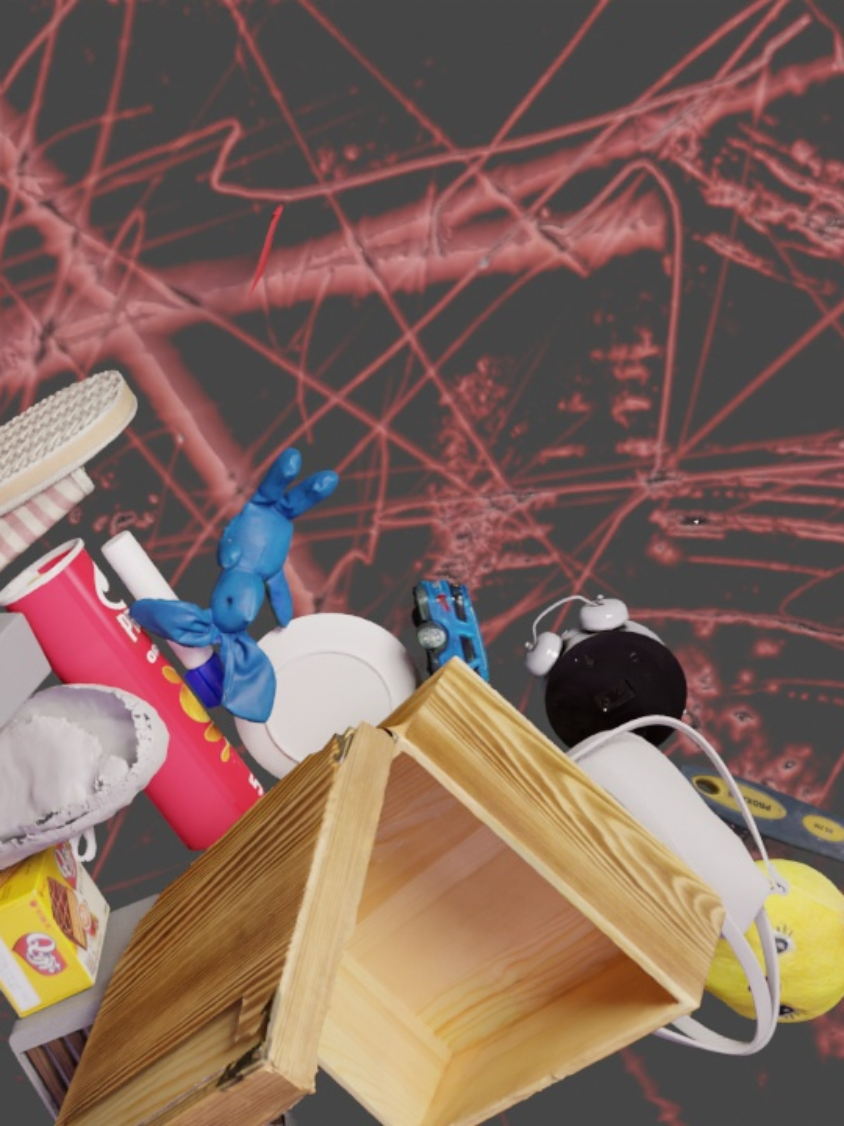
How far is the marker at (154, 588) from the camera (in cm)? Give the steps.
Edges: (111, 536), (221, 703)
Real span parallel to the image plane: about 13.7 cm
Span in the image = sqrt((221 - 111)^2 + (703 - 536)^2) = 200 px
Focal length: about 1430 px
Distance from the camera = focal length * real span / span in the image = 1430 * 13.7 / 200 = 98.0 cm
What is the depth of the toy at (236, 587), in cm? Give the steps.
Edges: (290, 446), (214, 708)
Real span parallel to the image plane: about 17.9 cm
Span in the image = sqrt((290 - 214)^2 + (708 - 446)^2) = 273 px
Distance from the camera = focal length * real span / span in the image = 1430 * 17.9 / 273 = 93.8 cm
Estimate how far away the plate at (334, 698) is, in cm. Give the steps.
Edges: (238, 735), (402, 643)
Real span parallel to the image plane: about 13.1 cm
Span in the image = sqrt((402 - 238)^2 + (735 - 643)^2) = 188 px
Distance from the camera = focal length * real span / span in the image = 1430 * 13.1 / 188 = 99.6 cm
